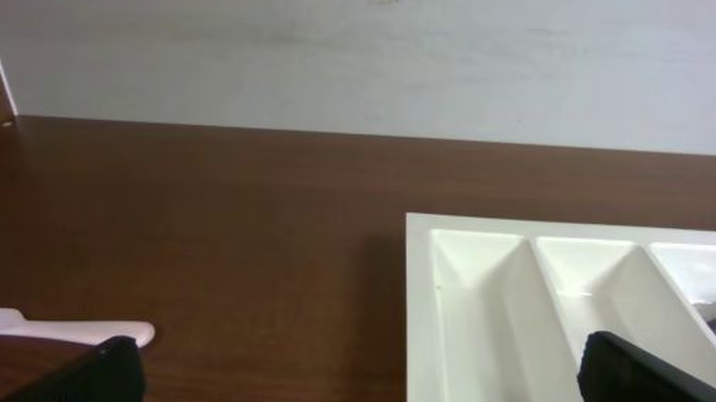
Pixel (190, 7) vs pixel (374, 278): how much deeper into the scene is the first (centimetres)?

18.6 cm

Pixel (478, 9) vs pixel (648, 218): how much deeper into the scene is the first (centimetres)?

7.6 cm

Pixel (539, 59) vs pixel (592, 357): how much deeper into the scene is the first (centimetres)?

46.0 cm

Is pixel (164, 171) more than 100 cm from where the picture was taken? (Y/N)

N

